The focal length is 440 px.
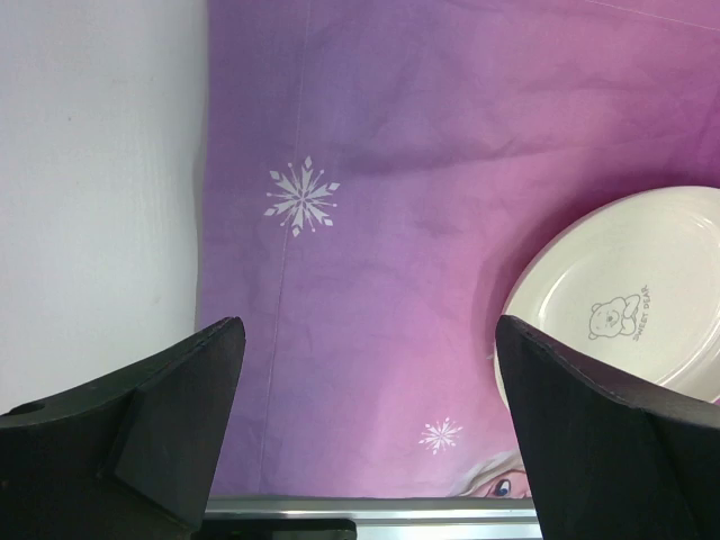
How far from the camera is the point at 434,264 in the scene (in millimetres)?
273

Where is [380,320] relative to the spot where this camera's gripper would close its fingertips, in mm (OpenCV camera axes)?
(9, 13, 136)

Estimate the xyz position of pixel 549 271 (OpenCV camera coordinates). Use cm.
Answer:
(11.4, 0.1, 27.2)

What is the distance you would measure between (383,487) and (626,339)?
0.218 metres

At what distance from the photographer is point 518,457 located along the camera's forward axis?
0.357m

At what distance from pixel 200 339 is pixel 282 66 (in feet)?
0.516

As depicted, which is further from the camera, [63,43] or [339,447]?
[339,447]

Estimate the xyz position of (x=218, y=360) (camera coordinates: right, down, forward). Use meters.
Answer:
(-0.042, 0.026, 0.125)

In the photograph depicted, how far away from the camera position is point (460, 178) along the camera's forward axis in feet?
0.829

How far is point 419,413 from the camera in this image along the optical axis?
32.5 centimetres

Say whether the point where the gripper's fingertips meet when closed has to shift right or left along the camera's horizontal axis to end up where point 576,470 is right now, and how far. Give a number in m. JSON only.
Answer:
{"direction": "right", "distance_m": 0.043}

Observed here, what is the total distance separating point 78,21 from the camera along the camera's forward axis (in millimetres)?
204

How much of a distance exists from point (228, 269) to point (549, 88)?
207 mm

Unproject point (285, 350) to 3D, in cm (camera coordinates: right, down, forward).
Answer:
(-5.3, 5.2, 28.7)

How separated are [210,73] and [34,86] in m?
0.086

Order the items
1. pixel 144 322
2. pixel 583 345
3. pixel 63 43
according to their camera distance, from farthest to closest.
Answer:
pixel 583 345 > pixel 144 322 > pixel 63 43

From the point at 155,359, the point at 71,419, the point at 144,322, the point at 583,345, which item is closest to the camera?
the point at 71,419

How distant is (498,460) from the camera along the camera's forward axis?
356 millimetres

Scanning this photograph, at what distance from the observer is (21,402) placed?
28.6 cm

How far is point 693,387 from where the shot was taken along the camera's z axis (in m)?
0.323

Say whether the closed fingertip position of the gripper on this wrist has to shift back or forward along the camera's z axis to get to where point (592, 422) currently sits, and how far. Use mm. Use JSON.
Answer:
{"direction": "back", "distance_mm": 65}

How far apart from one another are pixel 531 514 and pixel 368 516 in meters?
0.150

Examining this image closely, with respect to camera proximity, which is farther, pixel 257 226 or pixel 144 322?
pixel 144 322

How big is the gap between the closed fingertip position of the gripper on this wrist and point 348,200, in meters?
0.114

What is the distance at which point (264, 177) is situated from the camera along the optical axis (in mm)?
234

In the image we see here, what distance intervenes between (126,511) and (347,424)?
25.2 cm

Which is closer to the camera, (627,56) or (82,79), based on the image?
(82,79)
